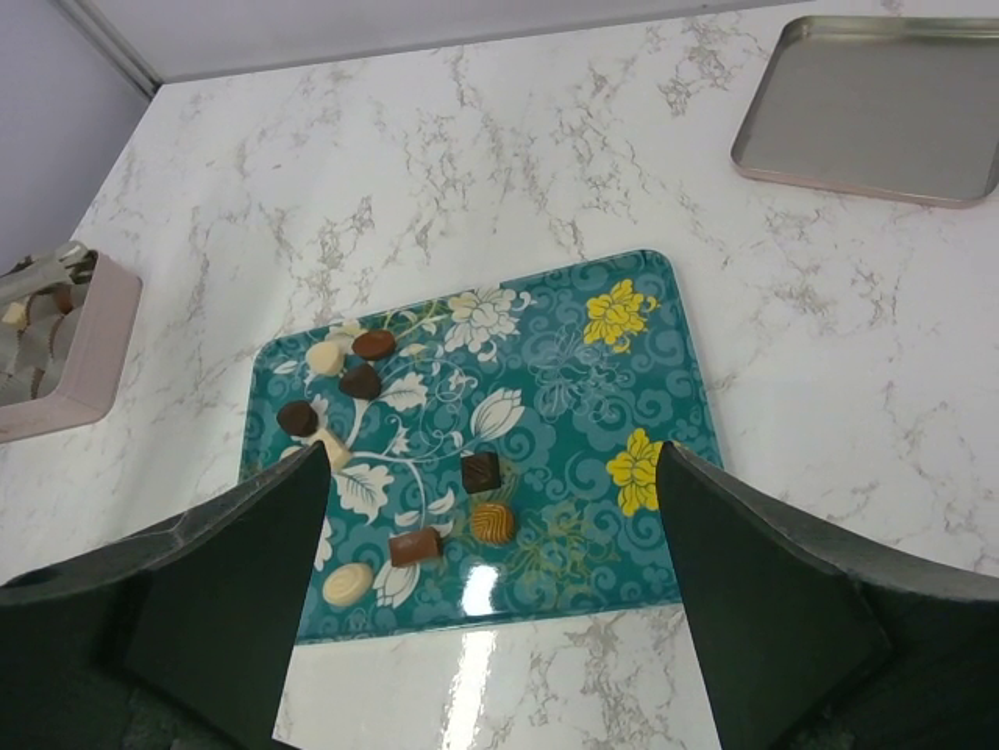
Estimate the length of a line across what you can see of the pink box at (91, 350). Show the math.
Actual size ≈ 18.9 cm
Opposite edges: (38, 433), (138, 278)
Apparent size = √((138 − 38)² + (433 − 278)²) = 184 px
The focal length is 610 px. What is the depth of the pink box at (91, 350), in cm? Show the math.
Distance = focal length × actual size / apparent size = 610 × 18.9 / 184 = 62.7 cm
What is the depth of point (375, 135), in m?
0.673
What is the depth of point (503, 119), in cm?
62.2
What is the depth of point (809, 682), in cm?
7.7
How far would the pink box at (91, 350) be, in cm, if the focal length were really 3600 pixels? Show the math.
Distance = focal length × actual size / apparent size = 3600 × 18.9 / 184 = 369.8 cm
